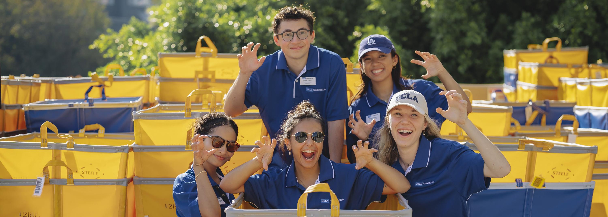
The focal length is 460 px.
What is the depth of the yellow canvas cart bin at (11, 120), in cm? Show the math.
Opposite edges: (3, 103), (3, 133)
Real span ≈ 35.5 cm
Span in pixels = 133 − 103 = 30 px
Depth = focal length × real span / span in pixels = 460 × 35.5 / 30 = 544.3 cm
